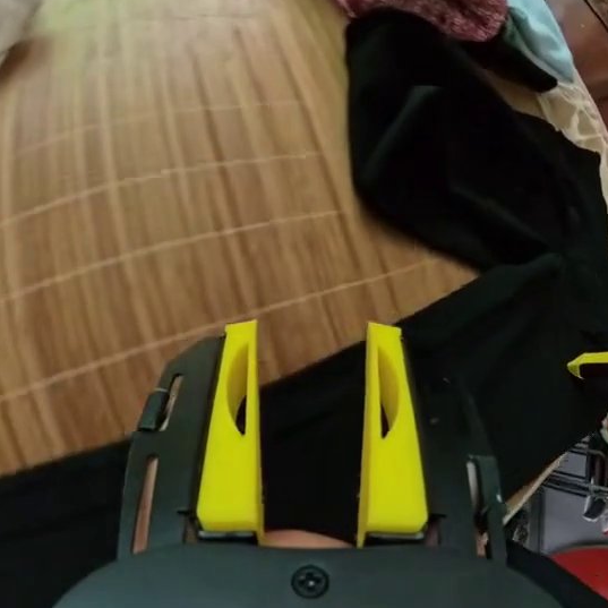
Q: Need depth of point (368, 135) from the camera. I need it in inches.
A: Depth: 11.3 inches.
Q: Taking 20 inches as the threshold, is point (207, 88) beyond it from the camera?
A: No
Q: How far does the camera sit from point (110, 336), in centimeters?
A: I'd say 19.5 centimeters.
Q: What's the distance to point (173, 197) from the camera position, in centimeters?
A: 22.3 centimeters from the camera.
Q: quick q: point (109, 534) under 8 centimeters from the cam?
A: No
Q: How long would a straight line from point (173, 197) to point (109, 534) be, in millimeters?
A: Approximately 252 millimeters.
